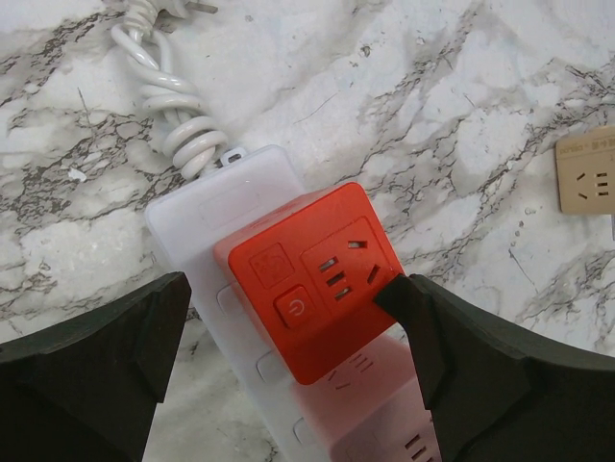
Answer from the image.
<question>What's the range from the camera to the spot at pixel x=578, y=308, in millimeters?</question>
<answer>Roughly 298 mm from the viewpoint.</answer>
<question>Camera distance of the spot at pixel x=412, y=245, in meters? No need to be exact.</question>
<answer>Somewhere near 0.25 m.</answer>
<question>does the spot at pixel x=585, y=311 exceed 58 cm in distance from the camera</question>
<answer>no</answer>
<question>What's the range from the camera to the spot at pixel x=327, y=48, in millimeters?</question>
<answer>I'd say 233 mm.</answer>
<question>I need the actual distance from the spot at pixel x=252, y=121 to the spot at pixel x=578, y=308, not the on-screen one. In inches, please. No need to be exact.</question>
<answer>Approximately 11 in.</answer>
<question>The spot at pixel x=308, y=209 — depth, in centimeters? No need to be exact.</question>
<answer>Around 14 cm.</answer>
